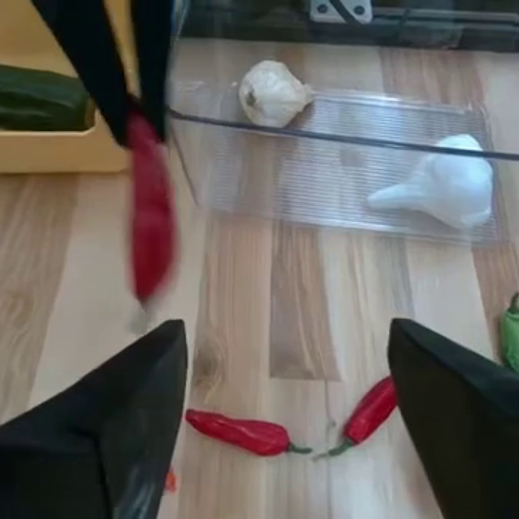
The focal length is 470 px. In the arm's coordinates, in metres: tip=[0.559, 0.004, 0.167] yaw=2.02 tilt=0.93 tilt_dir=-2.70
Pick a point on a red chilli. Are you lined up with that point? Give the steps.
Red chilli: pixel (260, 437)
Where the gripper would land if lowered straight down: (260, 460)
Error right in the image ≈ -0.001 m
Error up in the image ≈ 0.010 m
Image right, in the arm's axes = (cos(yaw), sin(yaw)) = (cos(2.02), sin(2.02)) = (-0.434, 0.901)
Image up, in the arm's axes = (-sin(yaw), cos(yaw)) = (-0.901, -0.434)
Move = error right × image right + error up × image up = -0.001 × (-0.434, 0.901) + 0.010 × (-0.901, -0.434) = (-0.009, -0.005) m
Goal = tip + move = (0.559, 0.004) + (-0.009, -0.005) = (0.550, -0.001) m
Distance to move = √((-0.009)² + (-0.005)²) = 0.010 m
Lined up (within 0.02 m)? 0.010 < 0.02, so yes
